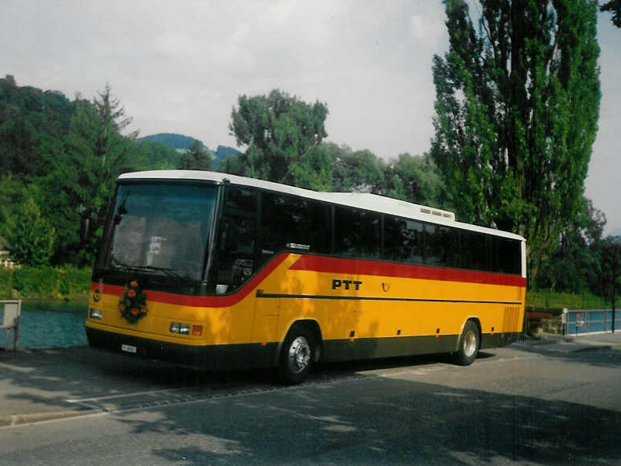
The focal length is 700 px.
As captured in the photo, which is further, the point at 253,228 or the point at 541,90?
the point at 541,90

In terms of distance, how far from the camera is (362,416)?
8738 mm

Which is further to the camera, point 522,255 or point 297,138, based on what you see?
point 297,138

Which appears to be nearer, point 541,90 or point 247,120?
point 541,90

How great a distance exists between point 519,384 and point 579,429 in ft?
13.9

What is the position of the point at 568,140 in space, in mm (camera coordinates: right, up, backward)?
(8602, 3083, -23359)

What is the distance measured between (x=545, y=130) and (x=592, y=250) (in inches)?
323

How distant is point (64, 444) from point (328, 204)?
662 centimetres

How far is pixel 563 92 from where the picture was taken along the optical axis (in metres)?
22.9

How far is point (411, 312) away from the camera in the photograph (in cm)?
1434

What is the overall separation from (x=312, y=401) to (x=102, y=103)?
37182 mm

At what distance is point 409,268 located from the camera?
1420cm

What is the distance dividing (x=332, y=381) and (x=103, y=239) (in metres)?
4.51

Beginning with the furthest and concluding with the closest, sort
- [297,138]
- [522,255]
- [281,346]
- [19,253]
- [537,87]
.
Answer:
[297,138] → [19,253] → [537,87] → [522,255] → [281,346]

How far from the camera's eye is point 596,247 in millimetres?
28961

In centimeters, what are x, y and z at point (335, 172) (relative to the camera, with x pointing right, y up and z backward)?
(192, 459, -5311)

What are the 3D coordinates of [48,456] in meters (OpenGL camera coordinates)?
(-2.30, -1.95, -6.17)

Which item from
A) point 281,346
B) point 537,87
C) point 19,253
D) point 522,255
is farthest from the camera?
point 19,253

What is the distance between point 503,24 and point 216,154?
24.8 metres

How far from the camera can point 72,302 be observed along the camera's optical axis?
37.0 meters

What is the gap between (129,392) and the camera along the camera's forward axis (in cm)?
951

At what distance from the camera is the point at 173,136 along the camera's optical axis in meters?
35.7

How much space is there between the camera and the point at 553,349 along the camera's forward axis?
22.0m
